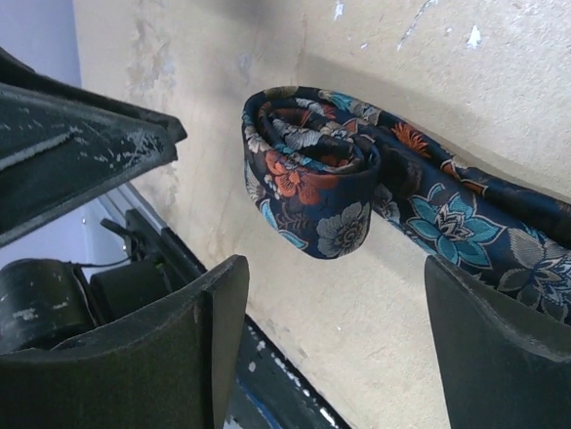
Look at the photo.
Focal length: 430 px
Q1. In the actual world, the point at (346, 285) is how far from the point at (272, 328)?
A1. About 99 millimeters, straight-line.

Q2. The point at (421, 89) is less than 400 millimeters from camera, true?
A2. Yep.

Q3. How far from the camera would you say the point at (272, 328) is?
A3. The camera is 309 millimeters from the point at (272, 328).

Q4. Is the gap between the camera and the point at (134, 274) smaller than 300 millimeters?
A4. Nope.

Q5. I want to know how far the point at (243, 35) is from the camera.
A5. The camera is 256 millimeters from the point at (243, 35).

Q6. Find the distance between the point at (346, 285) and the camera.
A6. 231 millimeters.

Q7. How far does the camera sit from the point at (518, 149)?
A7. About 140 millimeters from the camera.

